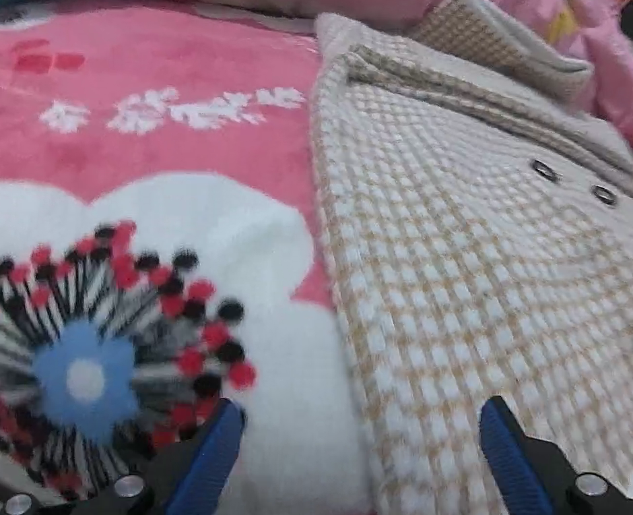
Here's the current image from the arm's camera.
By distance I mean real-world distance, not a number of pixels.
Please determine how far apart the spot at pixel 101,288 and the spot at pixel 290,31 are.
43.8 cm
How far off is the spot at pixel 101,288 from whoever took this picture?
15.2 cm
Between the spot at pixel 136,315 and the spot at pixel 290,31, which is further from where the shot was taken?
The spot at pixel 290,31
